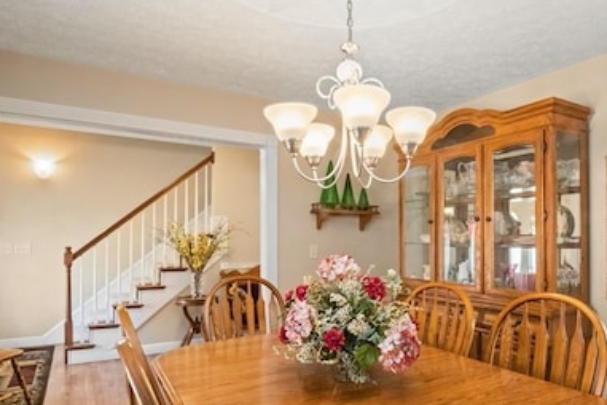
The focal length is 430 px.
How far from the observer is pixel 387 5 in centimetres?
212

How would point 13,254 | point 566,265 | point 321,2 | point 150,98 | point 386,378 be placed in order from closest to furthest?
point 386,378, point 321,2, point 566,265, point 150,98, point 13,254

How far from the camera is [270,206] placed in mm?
3532

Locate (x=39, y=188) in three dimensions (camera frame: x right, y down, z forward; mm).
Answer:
(-3131, -115, 5612)

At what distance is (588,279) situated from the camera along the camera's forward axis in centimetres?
252

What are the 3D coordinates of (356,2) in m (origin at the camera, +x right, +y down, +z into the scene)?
(0.26, -0.90, 2.11)

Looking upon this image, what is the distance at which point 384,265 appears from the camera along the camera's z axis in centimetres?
408

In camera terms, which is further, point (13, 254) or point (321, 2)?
point (13, 254)

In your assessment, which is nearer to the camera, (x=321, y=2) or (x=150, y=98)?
(x=321, y=2)

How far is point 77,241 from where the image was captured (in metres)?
5.68

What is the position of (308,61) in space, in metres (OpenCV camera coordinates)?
(0.05, -0.85, 2.81)

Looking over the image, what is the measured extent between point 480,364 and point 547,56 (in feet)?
6.72

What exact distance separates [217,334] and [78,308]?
3681 millimetres

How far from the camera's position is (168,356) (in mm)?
1845

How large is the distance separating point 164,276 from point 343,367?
4.25 meters

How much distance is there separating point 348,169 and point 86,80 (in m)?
2.05

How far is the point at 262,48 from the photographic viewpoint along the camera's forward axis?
2.66 meters

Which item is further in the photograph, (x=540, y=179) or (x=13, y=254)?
(x=13, y=254)

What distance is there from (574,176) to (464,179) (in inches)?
27.8

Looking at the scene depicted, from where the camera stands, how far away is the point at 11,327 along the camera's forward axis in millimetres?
5308

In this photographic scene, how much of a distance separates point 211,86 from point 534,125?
2.20 m

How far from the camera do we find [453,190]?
124 inches

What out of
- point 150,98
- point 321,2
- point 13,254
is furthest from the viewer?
point 13,254
